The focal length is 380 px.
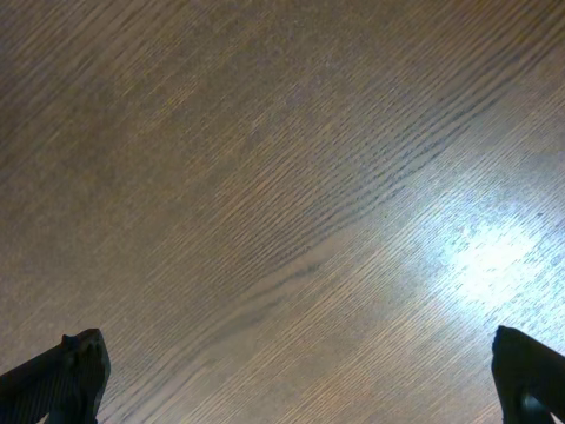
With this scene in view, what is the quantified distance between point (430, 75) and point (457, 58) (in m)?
0.02

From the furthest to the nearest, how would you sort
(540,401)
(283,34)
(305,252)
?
1. (305,252)
2. (283,34)
3. (540,401)

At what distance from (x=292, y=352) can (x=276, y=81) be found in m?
0.18

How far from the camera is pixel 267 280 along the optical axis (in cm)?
25.2

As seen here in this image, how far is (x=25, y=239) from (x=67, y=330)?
0.207 feet

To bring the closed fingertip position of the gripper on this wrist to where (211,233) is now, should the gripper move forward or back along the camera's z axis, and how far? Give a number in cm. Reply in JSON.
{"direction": "forward", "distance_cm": 14.8}

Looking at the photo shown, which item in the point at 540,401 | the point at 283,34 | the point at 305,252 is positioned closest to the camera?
the point at 540,401

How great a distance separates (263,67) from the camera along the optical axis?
226 millimetres

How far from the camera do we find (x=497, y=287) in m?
0.27

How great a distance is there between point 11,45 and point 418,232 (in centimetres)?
26.7

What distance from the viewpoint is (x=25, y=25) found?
21.0cm

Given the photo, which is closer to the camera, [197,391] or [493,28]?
[493,28]

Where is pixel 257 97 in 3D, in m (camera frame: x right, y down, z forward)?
(-0.015, -0.069, 0.229)

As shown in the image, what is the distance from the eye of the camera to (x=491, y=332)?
0.28 m

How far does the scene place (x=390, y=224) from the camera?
25.3cm

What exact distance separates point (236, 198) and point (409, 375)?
0.18 metres

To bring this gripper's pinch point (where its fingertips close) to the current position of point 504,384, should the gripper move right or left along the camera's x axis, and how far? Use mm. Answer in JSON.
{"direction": "right", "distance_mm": 51}

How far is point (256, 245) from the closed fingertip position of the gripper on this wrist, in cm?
15.4

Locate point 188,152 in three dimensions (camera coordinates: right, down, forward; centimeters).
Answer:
(-5.6, -3.6, 23.2)

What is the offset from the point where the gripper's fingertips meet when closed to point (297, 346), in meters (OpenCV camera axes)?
(0.008, 0.058, 0.169)

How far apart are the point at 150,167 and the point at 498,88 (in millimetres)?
226

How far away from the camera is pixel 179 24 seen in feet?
0.71

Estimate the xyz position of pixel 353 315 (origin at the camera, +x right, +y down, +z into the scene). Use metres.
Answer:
(0.049, 0.071, 0.263)

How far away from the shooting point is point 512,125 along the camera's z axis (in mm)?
248

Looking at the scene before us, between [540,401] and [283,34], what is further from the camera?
[283,34]

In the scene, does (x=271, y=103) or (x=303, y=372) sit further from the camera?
(x=303, y=372)

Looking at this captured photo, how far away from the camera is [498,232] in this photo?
26.2 centimetres
